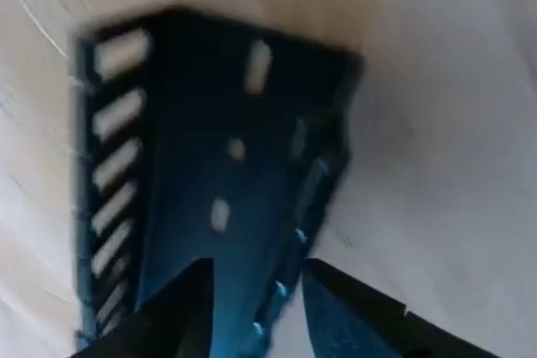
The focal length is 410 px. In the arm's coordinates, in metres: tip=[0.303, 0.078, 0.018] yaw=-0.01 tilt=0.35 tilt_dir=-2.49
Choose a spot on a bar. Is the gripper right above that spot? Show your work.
Bar: at (280, 272)
Spot straight below the gripper: (279, 229)
Gap right in the image ≈ 0.001 m
Gap up in the image ≈ -0.017 m
Image right, in the arm's axes = (cos(yaw), sin(yaw)) = (cos(-0.01), sin(-0.01)) = (1.000, -0.010)
Image up, in the arm's axes = (-sin(yaw), cos(yaw)) = (0.010, 1.000)
Move = gap right * image right + gap up * image up = 0.001 * (1.000, -0.010) + (-0.017) * (0.010, 1.000) = (0.001, -0.017) m
New position = tip + move = (0.303, 0.078) + (0.001, -0.017) = (0.304, 0.061) m
Length of the move = sqrt(0.001^2 + (-0.017)^2) = 0.017 m
Lined up (within 0.02 m)? 0.017 < 0.02, so yes
